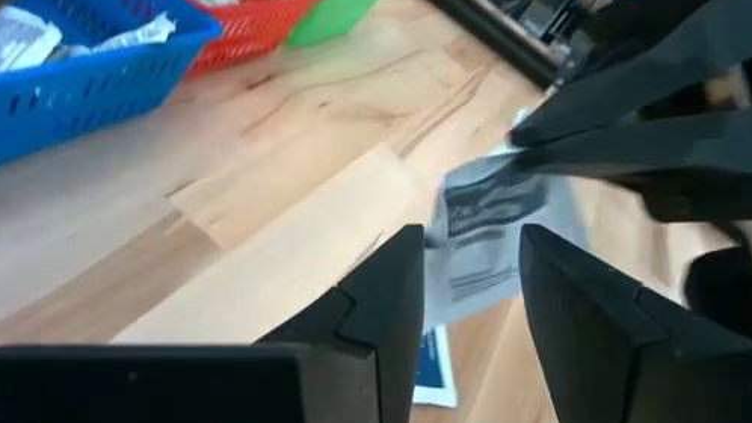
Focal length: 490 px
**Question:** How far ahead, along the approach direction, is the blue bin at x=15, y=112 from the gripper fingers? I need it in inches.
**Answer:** 2.7

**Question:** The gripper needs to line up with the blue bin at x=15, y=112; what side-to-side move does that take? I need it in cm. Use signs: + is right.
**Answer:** -15.7

